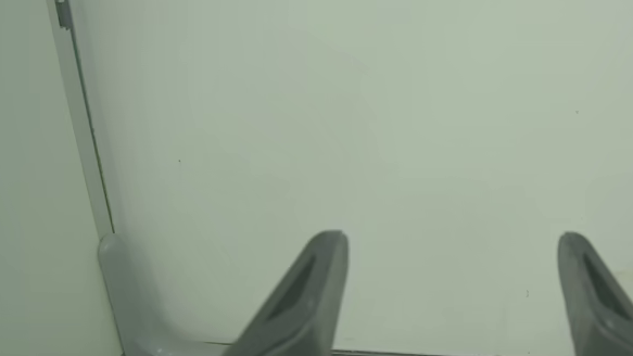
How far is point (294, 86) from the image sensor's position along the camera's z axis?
24.35 inches

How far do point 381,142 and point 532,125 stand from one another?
0.18 m

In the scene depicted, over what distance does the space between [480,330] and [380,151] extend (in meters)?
0.30

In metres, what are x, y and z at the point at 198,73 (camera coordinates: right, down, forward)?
(-0.124, -0.113, 0.635)

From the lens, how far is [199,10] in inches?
23.88

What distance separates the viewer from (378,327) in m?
0.74

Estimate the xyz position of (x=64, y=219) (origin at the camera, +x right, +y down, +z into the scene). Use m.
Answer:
(-0.264, 0.047, 0.635)

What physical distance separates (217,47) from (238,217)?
20.8cm

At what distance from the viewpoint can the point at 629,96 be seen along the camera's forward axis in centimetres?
53.6

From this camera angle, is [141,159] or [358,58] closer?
[358,58]

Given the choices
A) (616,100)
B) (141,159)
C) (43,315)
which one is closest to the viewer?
(616,100)

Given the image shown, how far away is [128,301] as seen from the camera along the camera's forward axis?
725 millimetres

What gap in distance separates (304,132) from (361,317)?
0.27 meters

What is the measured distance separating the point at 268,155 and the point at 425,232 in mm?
212

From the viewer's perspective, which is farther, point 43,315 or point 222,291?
point 222,291

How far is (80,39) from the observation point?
64.8 cm

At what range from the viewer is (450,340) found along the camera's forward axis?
723 mm

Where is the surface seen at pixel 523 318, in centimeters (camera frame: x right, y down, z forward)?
(28.7, 19.7, 68.5)

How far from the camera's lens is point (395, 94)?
597mm

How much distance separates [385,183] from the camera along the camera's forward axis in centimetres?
64.4

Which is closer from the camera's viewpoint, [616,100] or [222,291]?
[616,100]

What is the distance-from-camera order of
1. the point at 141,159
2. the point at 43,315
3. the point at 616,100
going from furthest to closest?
1. the point at 141,159
2. the point at 43,315
3. the point at 616,100

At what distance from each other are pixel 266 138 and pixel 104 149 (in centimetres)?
19.5
